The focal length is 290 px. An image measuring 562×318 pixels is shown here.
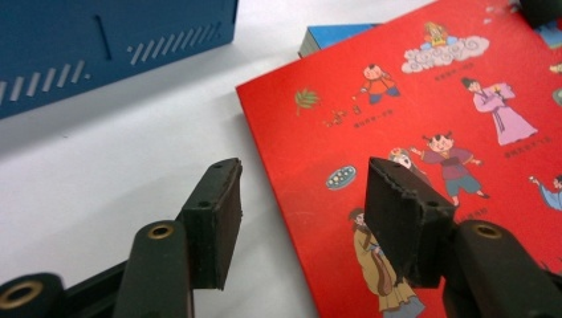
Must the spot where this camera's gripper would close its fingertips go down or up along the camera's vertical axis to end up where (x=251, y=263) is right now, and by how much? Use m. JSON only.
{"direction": "down", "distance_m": 0.039}

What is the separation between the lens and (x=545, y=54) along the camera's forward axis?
14.5 centimetres

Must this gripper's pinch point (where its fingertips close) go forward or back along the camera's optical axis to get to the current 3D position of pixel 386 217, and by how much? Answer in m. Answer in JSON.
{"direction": "back", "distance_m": 0.030}

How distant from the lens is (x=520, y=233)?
0.334 ft

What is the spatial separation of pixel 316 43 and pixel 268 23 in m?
0.075

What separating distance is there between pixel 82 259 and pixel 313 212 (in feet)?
0.310

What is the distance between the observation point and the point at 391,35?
0.526 feet

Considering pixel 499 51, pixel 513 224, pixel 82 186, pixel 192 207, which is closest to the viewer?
pixel 192 207

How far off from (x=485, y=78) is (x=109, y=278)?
6.95 inches

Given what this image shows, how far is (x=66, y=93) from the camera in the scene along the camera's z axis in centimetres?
14.7

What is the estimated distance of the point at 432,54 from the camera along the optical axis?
0.149 meters

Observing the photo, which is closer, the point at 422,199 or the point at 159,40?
the point at 422,199

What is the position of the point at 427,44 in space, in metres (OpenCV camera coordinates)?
(0.079, -0.062, 0.153)

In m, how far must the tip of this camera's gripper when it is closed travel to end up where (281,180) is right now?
0.017

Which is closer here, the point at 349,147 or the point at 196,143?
the point at 349,147

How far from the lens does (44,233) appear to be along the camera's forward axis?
0.377ft

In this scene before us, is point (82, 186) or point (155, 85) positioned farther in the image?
point (155, 85)

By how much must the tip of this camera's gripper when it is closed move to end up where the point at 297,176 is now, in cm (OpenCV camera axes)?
(-0.2, 0.0, 1.4)

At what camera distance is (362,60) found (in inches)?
6.11

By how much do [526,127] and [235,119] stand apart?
0.141 meters

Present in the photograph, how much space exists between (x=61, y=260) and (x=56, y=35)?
95 millimetres

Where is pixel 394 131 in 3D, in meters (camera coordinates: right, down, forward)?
(0.052, -0.013, 0.131)

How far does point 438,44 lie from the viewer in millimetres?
152

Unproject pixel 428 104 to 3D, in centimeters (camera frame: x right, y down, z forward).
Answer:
(7.0, -2.6, 13.6)

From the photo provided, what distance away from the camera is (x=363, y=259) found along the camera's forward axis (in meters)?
0.106

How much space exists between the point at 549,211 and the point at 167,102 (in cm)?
18.0

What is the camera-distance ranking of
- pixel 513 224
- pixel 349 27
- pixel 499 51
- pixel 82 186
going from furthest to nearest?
pixel 349 27 > pixel 499 51 > pixel 82 186 > pixel 513 224
